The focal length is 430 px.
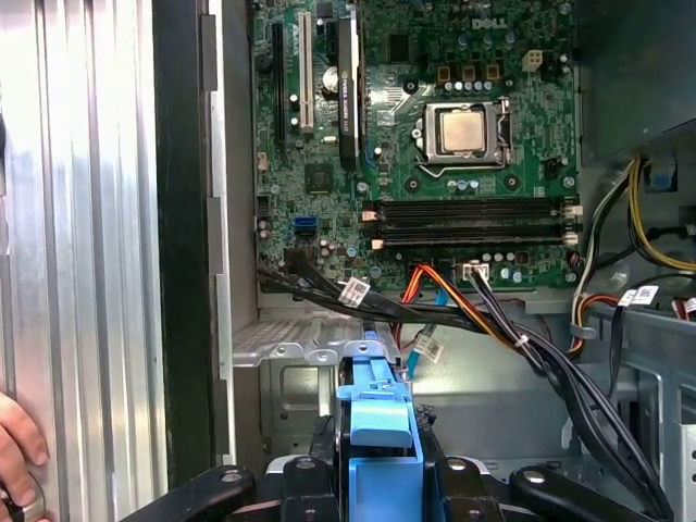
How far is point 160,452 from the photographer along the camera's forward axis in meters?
0.349

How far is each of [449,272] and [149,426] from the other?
0.270 metres

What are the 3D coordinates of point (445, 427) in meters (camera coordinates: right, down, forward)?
(0.078, 0.130, 0.345)

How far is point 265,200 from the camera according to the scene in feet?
1.061

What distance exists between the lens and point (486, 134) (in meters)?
0.321

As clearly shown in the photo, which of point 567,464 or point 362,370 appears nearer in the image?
point 362,370

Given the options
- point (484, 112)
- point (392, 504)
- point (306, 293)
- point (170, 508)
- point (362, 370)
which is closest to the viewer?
point (170, 508)

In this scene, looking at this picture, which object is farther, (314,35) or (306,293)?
(314,35)

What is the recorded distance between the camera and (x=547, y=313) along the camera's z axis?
33.7cm

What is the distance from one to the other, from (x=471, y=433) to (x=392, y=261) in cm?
15.5

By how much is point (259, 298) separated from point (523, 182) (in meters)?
0.219

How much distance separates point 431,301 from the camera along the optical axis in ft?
1.044

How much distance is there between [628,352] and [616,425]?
0.050m

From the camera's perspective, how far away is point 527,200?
12.56 inches

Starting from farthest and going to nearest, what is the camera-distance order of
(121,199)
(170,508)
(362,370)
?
(121,199) > (362,370) > (170,508)

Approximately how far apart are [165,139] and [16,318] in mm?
284

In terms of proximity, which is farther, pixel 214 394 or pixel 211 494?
pixel 214 394

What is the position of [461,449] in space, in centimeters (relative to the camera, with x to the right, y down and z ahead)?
(9.1, 14.8, 34.5)

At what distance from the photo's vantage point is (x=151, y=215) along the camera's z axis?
13.61 inches

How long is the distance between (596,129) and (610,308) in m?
0.132

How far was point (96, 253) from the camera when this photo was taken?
0.348 meters

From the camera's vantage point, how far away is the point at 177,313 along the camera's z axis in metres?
0.173

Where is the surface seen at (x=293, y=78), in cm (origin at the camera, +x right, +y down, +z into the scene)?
(-4.1, -14.1, 32.2)
